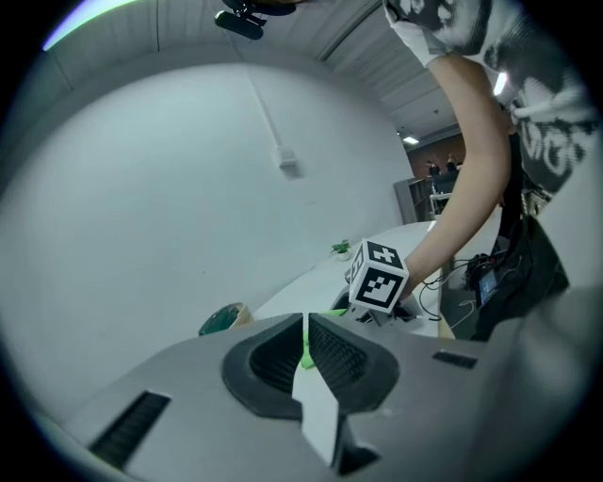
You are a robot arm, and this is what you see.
From the camera's viewpoint, the farther of the spot at (186, 159) and the spot at (302, 180) is the spot at (302, 180).
The spot at (307, 240) is at a depth of 0.716 m.
The z-distance from the camera to the spot at (208, 153) is 0.488 m.
The spot at (302, 180) lies at a distance from the spot at (198, 131) of about 0.561 m.
From the viewpoint of this photo, the spot at (305, 246) is 0.709 m away.
Straight-line distance, the spot at (305, 246) to the spot at (307, 240): 0.031 m.
